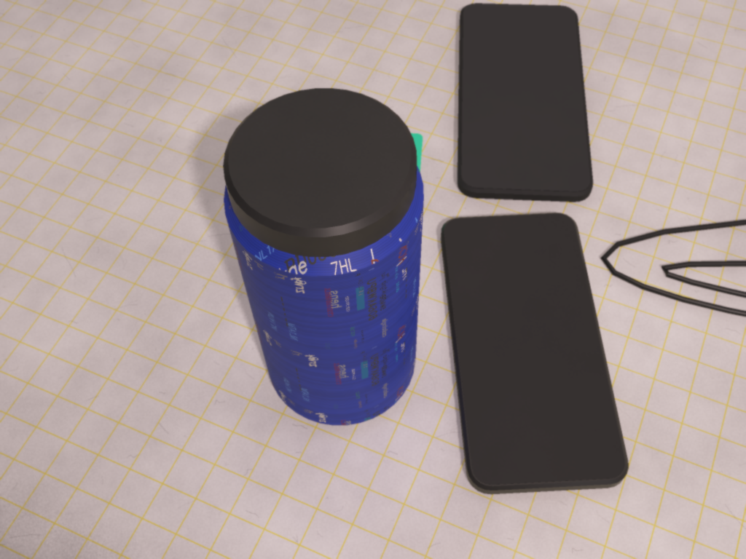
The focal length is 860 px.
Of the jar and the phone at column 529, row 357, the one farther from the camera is the phone.
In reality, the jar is 65 millimeters wide.
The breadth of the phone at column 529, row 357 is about 70 millimeters.
